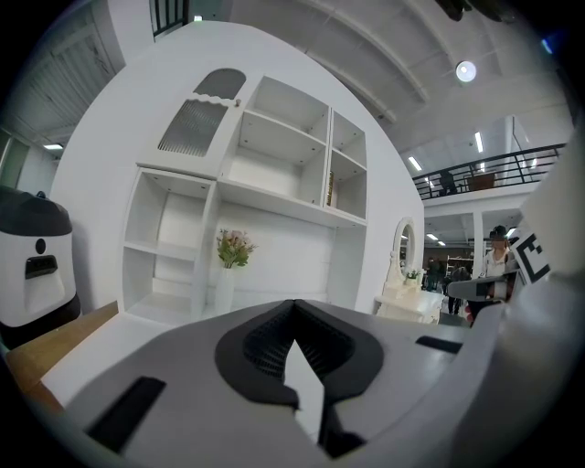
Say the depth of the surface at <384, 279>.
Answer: It's roughly 112.9 centimeters from the lens.
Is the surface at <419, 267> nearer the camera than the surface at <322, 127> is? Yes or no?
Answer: no
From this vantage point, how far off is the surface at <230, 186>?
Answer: About 42.7 centimeters from the camera.
